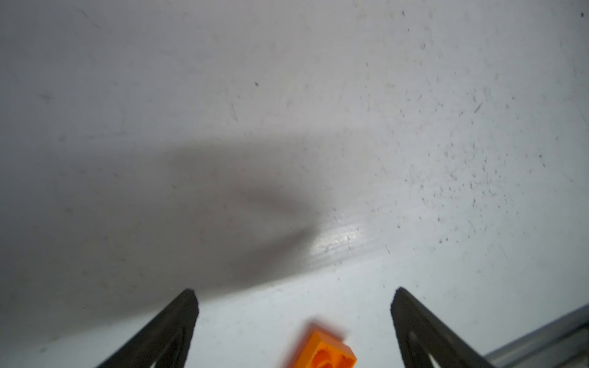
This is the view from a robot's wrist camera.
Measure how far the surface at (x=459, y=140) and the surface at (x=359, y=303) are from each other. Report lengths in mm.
138 millimetres.
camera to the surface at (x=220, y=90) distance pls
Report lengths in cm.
11.4 centimetres.
